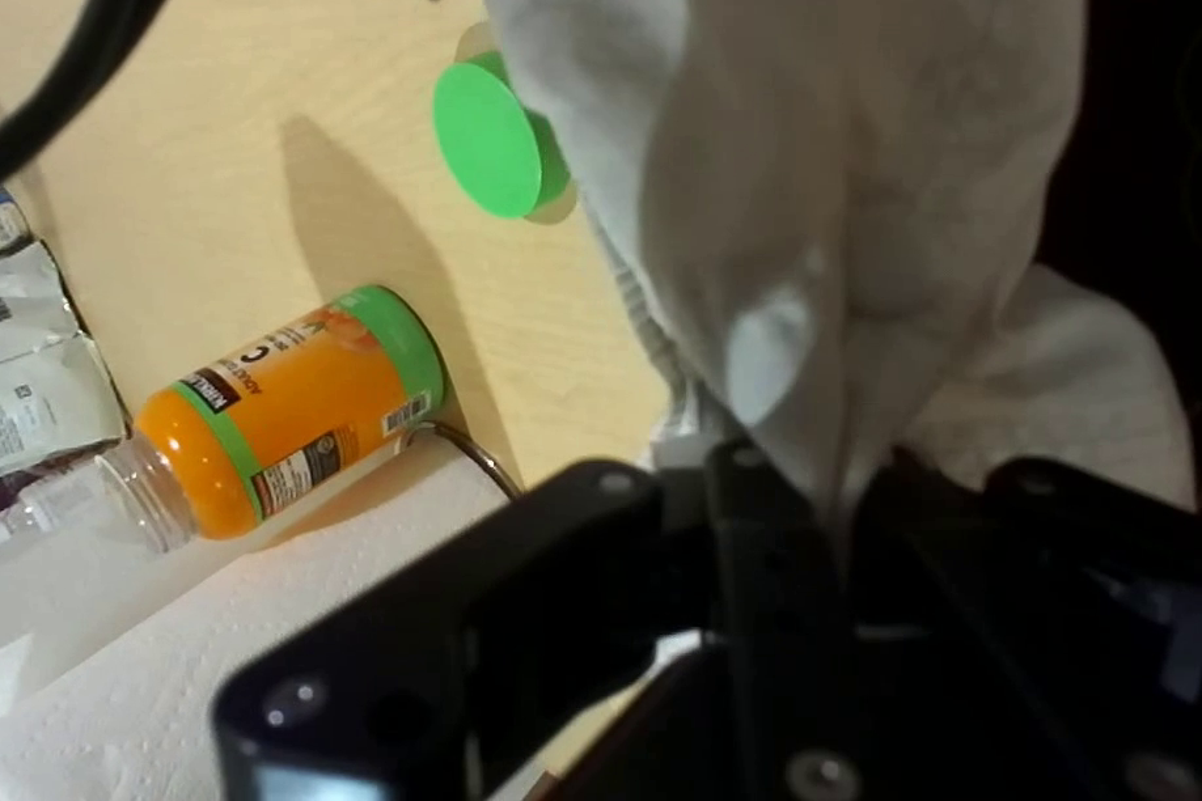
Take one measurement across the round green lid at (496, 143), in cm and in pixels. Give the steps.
True size ≈ 6.9 cm
Edges: (447, 69), (539, 207)
Size in the image = √((539 − 447)² + (207 − 69)²) = 166 px
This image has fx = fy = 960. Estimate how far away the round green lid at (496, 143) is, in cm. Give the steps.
Distance from the camera = focal length × true size / size in the image = 960 × 6.9 / 166 = 39.9 cm
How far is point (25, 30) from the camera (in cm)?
83.6
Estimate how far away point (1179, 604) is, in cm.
10.5
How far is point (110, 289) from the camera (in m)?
1.042
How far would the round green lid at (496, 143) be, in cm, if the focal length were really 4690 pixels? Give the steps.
Distance from the camera = focal length × true size / size in the image = 4690 × 6.9 / 166 = 194.9 cm
